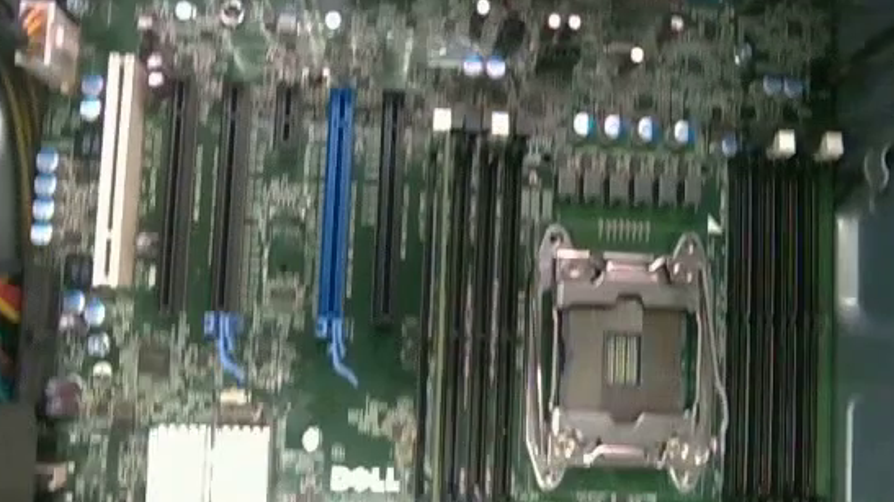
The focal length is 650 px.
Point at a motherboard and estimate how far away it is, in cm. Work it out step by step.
Position in the image: (479, 244)
Edges: (59, 319), (828, 299)
Span in the image = sqrt((828 - 59)**2 + (319 - 299)**2) = 769 px
True span ~ 30.2 cm
Depth = focal length * true span / span in the image = 650 * 30.2 / 769 = 25.5 cm
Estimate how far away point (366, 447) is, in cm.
24.8
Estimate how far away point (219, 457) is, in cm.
23.9
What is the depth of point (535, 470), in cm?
25.1
